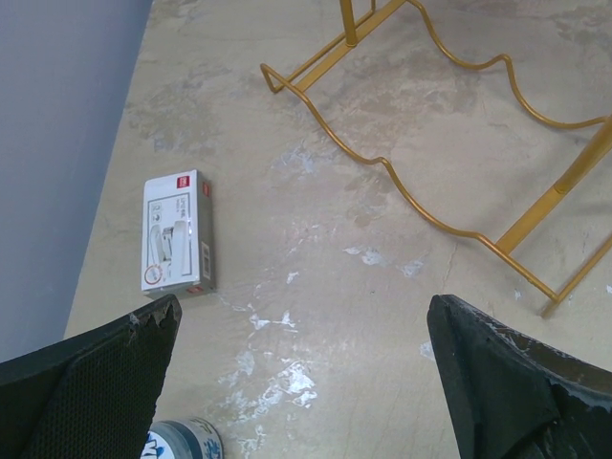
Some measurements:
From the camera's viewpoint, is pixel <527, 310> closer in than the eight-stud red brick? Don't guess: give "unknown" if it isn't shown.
unknown

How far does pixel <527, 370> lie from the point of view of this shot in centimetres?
8.2

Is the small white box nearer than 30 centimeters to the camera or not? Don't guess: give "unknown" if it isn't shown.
no

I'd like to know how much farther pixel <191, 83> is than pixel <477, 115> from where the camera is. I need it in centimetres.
9.0

